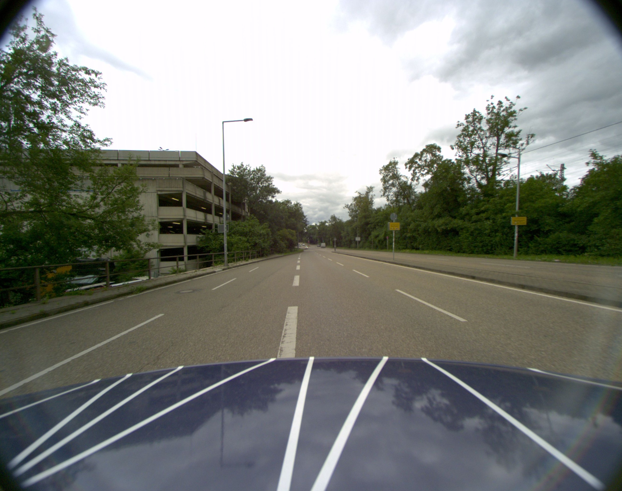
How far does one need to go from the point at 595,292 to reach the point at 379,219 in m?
45.4

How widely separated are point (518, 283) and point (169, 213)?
26.8 m

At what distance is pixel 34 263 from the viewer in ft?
26.6

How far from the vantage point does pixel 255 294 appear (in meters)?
7.88

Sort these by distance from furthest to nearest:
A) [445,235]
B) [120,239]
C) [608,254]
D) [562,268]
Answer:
[445,235]
[608,254]
[562,268]
[120,239]

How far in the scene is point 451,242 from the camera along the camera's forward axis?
23.7m

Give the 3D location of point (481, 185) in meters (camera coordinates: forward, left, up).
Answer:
(21.84, -16.91, 6.27)

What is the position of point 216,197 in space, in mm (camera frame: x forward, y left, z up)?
(31360, 13814, 7184)

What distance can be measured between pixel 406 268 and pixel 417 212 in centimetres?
2182

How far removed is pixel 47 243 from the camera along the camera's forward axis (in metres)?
7.61

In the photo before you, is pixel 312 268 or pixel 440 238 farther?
pixel 440 238

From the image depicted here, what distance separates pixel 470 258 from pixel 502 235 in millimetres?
2940

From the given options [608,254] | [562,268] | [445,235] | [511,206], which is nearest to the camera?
[562,268]

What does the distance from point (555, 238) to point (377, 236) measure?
30979 mm

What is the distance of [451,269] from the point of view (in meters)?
11.3

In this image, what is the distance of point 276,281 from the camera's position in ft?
34.6

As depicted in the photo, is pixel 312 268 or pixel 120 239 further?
pixel 312 268

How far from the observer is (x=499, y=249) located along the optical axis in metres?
18.3

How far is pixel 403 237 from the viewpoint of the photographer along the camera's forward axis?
115 feet

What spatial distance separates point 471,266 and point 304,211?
50095 mm

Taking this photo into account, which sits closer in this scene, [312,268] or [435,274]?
[435,274]

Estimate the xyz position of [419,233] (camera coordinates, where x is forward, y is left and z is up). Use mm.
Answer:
(30461, -14995, 1954)

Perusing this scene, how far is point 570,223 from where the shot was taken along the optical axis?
1702 centimetres
